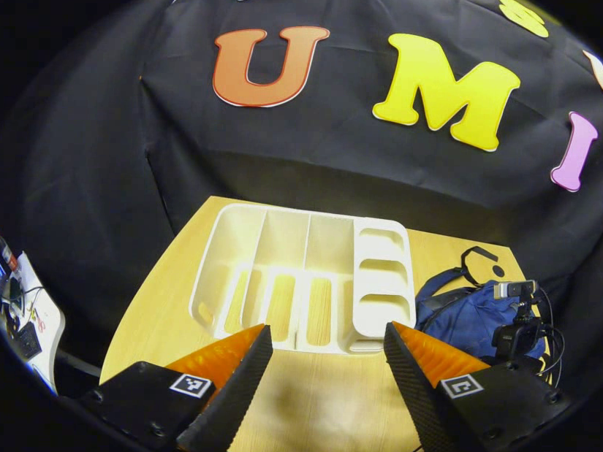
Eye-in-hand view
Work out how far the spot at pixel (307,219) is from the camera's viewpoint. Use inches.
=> About 15.1 inches
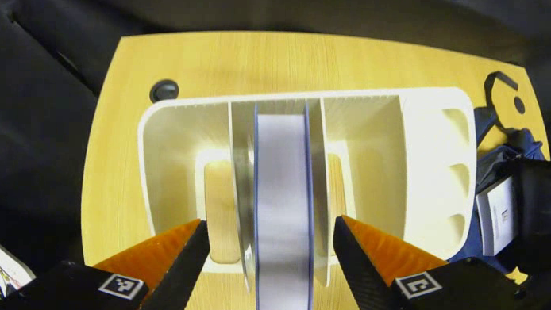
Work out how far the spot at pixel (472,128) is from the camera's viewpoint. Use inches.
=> About 8.2 inches
